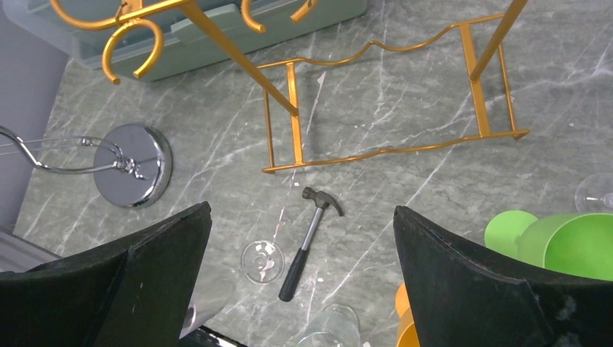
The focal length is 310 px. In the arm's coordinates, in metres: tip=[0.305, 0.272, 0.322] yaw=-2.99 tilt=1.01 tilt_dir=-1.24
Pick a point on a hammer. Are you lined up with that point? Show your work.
Hammer: pixel (324, 200)
Going straight down, the gripper lands at: (367, 209)
Gap right in the image: about -0.057 m
Gap up in the image: about 0.013 m
Image right, in the arm's axes = (cos(yaw), sin(yaw)) = (cos(-2.99), sin(-2.99)) = (-0.989, -0.151)
Image up, in the arm's axes = (-sin(yaw), cos(yaw)) = (0.151, -0.989)
Move = gap right * image right + gap up * image up = -0.057 * (-0.989, -0.151) + 0.013 * (0.151, -0.989) = (0.058, -0.004) m
Target = tip + move = (0.305, 0.272) + (0.058, -0.004) = (0.363, 0.268) m
Length of the move = sqrt(0.058^2 + (-0.004)^2) = 0.058 m
Lined up (within 0.02 m)? 0.058 >= 0.02, so no
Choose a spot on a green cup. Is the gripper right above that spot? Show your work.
Green cup: pixel (562, 242)
Going straight down, the gripper lands at: (367, 209)
Gap right in the image: about 0.207 m
Gap up in the image: about -0.033 m
Image right, in the arm's axes = (cos(yaw), sin(yaw)) = (cos(-2.99), sin(-2.99)) = (-0.989, -0.151)
Image up, in the arm's axes = (-sin(yaw), cos(yaw)) = (0.151, -0.989)
Move = gap right * image right + gap up * image up = 0.207 * (-0.989, -0.151) + (-0.033) * (0.151, -0.989) = (-0.210, 0.001) m
Target = tip + move = (0.305, 0.272) + (-0.210, 0.001) = (0.095, 0.273) m
Length of the move = sqrt((-0.210)^2 + 0.001^2) = 0.210 m
Lined up (within 0.02 m)? 0.210 >= 0.02, so no
